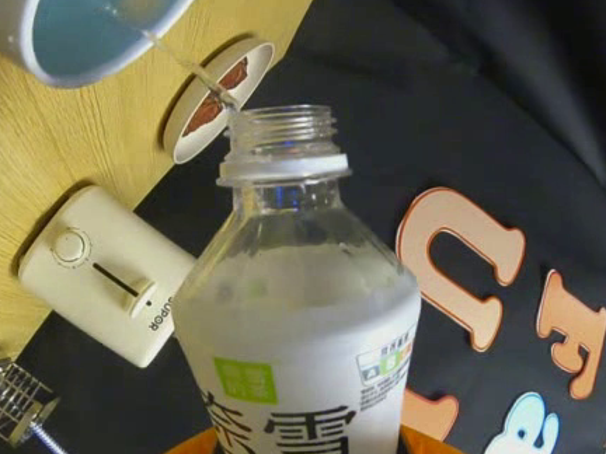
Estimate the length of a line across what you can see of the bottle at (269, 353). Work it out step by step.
Physical size: about 4.9 cm
Edge pixels: (183, 346), (408, 366)
Size in the image = sqrt((408 - 183)^2 + (366 - 346)^2) = 226 px
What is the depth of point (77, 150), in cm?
31.4
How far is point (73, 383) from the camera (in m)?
0.55
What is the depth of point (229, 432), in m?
0.10
